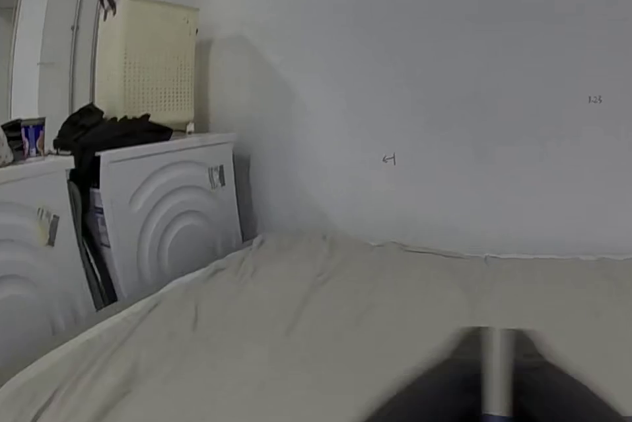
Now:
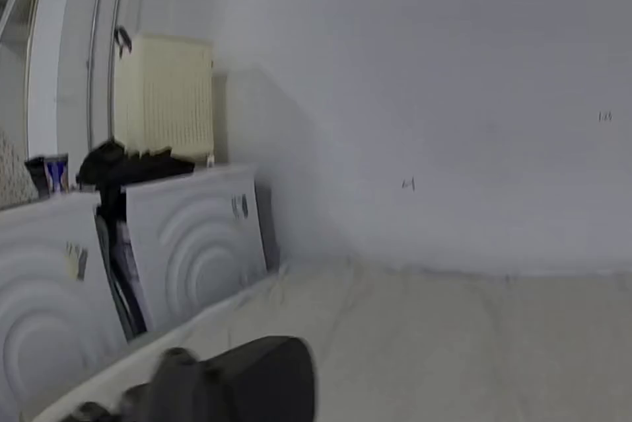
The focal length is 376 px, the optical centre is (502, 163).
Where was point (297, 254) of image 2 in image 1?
[273, 226]
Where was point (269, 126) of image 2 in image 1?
[251, 95]
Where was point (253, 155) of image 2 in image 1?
[233, 123]
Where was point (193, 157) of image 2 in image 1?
[172, 124]
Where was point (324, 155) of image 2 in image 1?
[305, 125]
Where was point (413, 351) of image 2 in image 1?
[385, 331]
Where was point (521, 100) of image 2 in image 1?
[509, 77]
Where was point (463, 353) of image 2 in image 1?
[436, 335]
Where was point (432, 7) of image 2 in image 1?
out of view
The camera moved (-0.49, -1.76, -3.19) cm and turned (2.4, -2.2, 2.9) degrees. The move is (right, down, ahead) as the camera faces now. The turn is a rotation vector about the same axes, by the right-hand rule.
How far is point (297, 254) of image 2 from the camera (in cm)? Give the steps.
Same point in image 1: (273, 226)
Lens distortion: too large to triangulate
Depth by eye ≈ 131.5 cm
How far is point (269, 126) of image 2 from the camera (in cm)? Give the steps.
Same point in image 1: (251, 95)
Lens distortion: too large to triangulate
Depth by eye ≈ 128.0 cm
